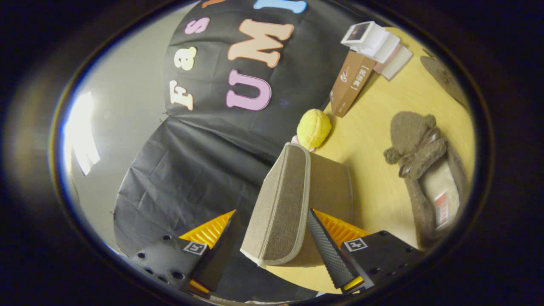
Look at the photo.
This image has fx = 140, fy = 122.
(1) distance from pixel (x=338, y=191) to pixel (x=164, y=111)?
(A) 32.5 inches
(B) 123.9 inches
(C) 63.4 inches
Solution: C
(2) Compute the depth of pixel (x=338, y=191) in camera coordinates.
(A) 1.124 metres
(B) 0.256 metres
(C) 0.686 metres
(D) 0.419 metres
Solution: B
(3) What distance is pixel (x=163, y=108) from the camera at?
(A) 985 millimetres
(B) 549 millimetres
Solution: A
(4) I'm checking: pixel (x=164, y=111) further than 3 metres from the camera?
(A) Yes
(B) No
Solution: B
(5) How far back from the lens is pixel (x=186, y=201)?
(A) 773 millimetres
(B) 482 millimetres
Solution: A
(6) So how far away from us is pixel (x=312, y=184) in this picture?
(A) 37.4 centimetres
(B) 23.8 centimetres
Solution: B
